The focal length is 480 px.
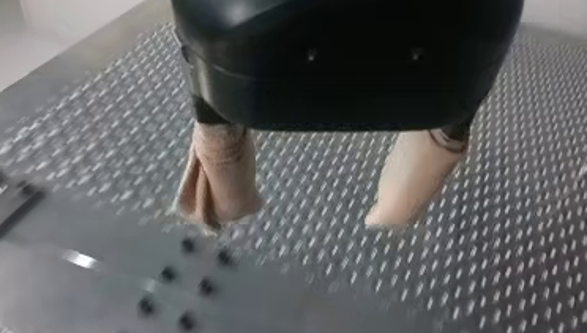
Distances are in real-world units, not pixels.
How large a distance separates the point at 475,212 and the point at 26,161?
408 millimetres

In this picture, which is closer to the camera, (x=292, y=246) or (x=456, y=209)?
(x=292, y=246)

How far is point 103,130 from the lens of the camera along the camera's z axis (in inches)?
18.41

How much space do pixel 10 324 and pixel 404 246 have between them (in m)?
0.297

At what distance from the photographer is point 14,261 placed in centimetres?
34.4

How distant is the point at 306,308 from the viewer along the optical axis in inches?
13.75

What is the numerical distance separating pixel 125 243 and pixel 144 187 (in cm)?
6.4

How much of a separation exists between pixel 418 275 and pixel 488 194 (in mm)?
138

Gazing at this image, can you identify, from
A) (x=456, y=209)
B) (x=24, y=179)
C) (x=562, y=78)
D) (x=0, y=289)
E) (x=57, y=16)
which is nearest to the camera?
(x=0, y=289)

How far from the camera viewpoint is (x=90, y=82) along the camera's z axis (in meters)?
0.523

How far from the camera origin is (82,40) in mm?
585

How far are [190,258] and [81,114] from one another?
21.2cm

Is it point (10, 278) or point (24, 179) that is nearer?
point (10, 278)

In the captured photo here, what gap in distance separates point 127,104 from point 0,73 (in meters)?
1.395

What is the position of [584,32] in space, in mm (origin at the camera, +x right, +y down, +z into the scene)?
(552, -254, 917)

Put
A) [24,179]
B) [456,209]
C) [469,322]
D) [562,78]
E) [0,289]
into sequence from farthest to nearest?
[562,78] > [456,209] > [24,179] > [469,322] > [0,289]

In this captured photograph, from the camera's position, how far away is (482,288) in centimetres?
38.5

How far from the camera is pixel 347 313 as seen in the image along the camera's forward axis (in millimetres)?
351

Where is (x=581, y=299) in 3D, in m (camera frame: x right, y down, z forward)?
(0.235, 0.108, 0.390)

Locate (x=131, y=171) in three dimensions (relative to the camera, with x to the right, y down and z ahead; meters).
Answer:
(-0.145, 0.004, 0.431)

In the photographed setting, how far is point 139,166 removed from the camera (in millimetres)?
437

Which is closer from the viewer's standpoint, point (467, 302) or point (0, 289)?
point (0, 289)

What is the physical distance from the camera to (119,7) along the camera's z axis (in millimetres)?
1571
